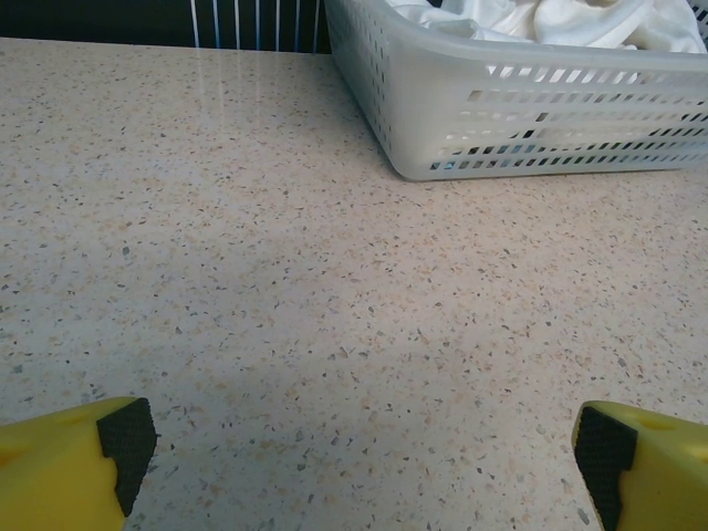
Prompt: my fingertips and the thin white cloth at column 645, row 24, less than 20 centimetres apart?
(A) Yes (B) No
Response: B

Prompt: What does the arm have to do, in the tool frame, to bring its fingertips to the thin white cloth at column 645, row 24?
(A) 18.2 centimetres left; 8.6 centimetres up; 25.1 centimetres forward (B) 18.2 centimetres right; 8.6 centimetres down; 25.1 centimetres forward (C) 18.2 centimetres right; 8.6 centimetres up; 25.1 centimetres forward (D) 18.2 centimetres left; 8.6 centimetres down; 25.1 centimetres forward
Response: C

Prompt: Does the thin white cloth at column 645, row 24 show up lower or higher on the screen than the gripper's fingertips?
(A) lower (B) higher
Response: B

